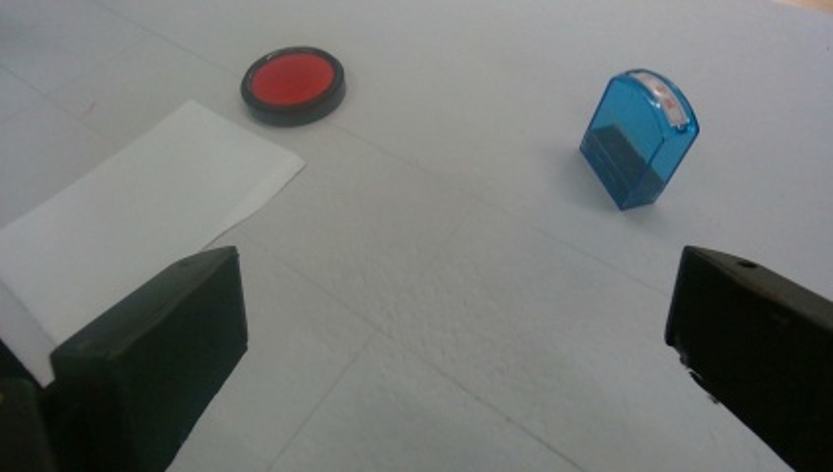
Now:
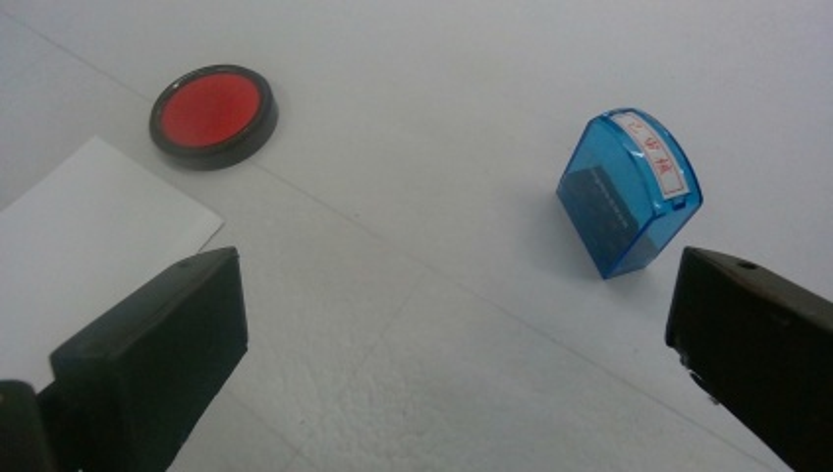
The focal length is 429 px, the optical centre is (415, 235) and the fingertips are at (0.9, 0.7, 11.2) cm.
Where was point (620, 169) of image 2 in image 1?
[634, 117]
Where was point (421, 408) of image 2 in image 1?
[478, 299]
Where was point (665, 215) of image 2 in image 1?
[671, 138]
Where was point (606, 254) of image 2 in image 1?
[621, 188]
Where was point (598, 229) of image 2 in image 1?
[615, 169]
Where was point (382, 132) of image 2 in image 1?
[433, 101]
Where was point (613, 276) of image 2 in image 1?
[628, 207]
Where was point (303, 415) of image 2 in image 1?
[381, 303]
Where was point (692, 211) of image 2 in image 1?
[693, 135]
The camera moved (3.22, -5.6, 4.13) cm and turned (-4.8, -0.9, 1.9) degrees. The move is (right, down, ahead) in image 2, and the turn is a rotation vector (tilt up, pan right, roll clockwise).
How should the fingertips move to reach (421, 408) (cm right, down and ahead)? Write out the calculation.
Same point in image 1: (478, 299)
Lens distortion: small
Without the rotation = (478, 299) rotated by (4.8, 0.9, -1.9) degrees = (486, 261)
Shift in y = 261 − 408 = -147 px
Pixels from centre = 261 − 235 = 26 px
Depth = (focal length × move down − pixels from centre × move ahead) ÷ shift = (429 × (-5.6) − 26 × 4.13) ÷ (-147) = (-2402.4 − 107.38) ÷ (-147) = -2509.78 ÷ (-147) = 17.1 cm
Right of the camera = (x − centre x) × depth ÷ focal length = (421 − 415) × 17.1 ÷ 429 = 0.2 cm
Down from the camera = (y − centre y) × depth ÷ focal length = (408 − 235) × 17.1 ÷ 429 = 6.9 cm
Offset = (right, down, depth) − fingertips = (0.2, 6.9, 17.1) − (0.9, 0.7, 11.2) = (-0.7, 6.2, 5.9) cm
Would closing now pinch that exact spot? no
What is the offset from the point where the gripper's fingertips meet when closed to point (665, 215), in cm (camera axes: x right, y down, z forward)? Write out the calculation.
Same point in image 1: (671, 138)
Lens distortion: small
Without the rotation = (671, 138) rotated by (4.8, 0.9, -1.9) degrees = (682, 89)
Shift in y = 89 − 215 = -126 px
Pixels from centre = 89 − 235 = -146 px
Depth = (focal length × move down − pixels from centre × move ahead) ÷ shift = (429 × (-5.6) − (-146) × 4.13) ÷ (-126) = (-2402.4 − (-602.98)) ÷ (-126) = -1799.42 ÷ (-126) = 14.3 cm
Right of the camera = (x − centre x) × depth ÷ focal length = (665 − 415) × 14.3 ÷ 429 = 8.3 cm
Down from the camera = (y − centre y) × depth ÷ focal length = (215 − 235) × 14.3 ÷ 429 = -0.7 cm
Offset = (right, down, depth) − fingertips = (8.3, -0.7, 14.3) − (0.9, 0.7, 11.2) = (7.4, -1.4, 3.1) cm
Would closing now pinch that exact spot? no
